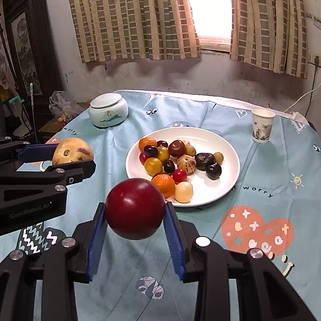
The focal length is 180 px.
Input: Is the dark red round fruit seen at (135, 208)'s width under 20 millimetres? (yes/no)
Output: No
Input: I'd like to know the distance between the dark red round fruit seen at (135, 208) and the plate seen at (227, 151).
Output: 372 millimetres
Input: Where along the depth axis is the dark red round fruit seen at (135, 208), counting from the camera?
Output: 98 millimetres
